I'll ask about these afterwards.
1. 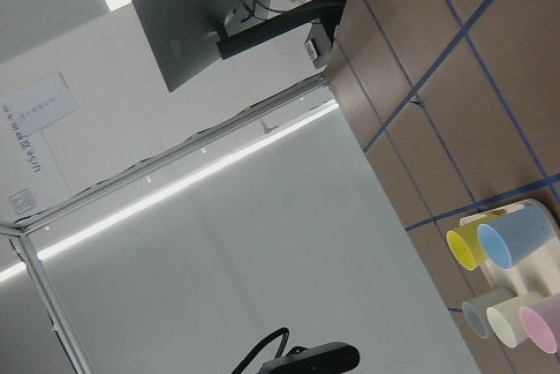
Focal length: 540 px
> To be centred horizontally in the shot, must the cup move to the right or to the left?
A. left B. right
A
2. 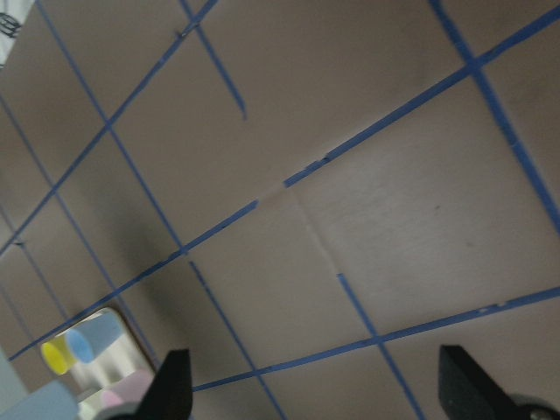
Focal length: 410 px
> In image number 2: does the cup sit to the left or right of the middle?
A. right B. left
B
